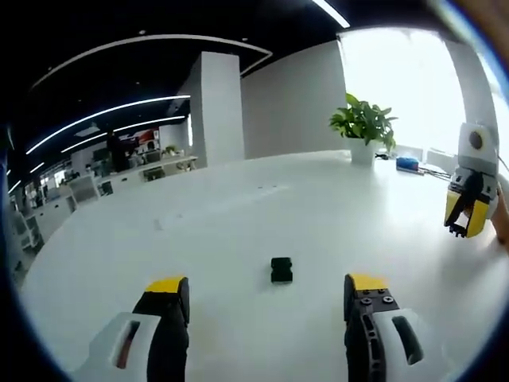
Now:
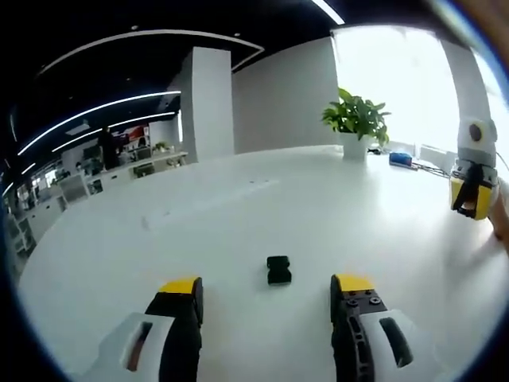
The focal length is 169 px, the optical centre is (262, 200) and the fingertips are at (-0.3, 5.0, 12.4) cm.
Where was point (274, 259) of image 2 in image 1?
[278, 260]
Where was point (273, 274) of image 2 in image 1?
[276, 274]
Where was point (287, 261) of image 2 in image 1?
[289, 262]
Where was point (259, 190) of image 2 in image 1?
[268, 195]
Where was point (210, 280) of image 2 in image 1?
[214, 281]
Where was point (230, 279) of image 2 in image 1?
[235, 279]
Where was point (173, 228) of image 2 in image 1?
[184, 231]
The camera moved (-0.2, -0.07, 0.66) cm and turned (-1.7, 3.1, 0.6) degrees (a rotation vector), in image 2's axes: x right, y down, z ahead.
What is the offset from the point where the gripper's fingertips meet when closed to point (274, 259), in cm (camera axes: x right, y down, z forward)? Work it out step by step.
In image 1: (278, 260)
Lens distortion: small
Corrected for the turn = (278, 260) rotated by (1.7, -3.1, -0.6) degrees = (269, 254)
Parallax in x = 269 - 274 = -5 px, too small to triangulate
Depth ≈ 15.1 cm
Right of the camera = (x - centre x) * depth / focal length = (274 - 262) * 15.1 / 169 = 1.1 cm
Down from the camera = (y - centre y) * depth / focal length = (259 - 200) * 15.1 / 169 = 5.3 cm
From the fingertips = (right, down, depth) - fingertips = (1.1, 5.3, 15.1) - (-0.3, 5.0, 12.4) = (1.4, 0.3, 2.7) cm
Would the fingertips close on that exact spot? no
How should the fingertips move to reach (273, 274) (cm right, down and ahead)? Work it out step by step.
In image 1: (276, 274)
Lens distortion: small
Corrected for the turn = (276, 274) rotated by (1.7, -3.1, -0.6) degrees = (267, 268)
Parallax in x = 267 - 273 = -6 px, too small to triangulate
Depth ≈ 13.5 cm
Right of the camera ≈ 0.9 cm
Down from the camera ≈ 6.3 cm
From the fingertips = (right, down, depth) - fingertips = (0.9, 6.3, 13.5) - (-0.3, 5.0, 12.4) = (1.2, 1.3, 1.1) cm
Would the fingertips close on that exact spot? maybe
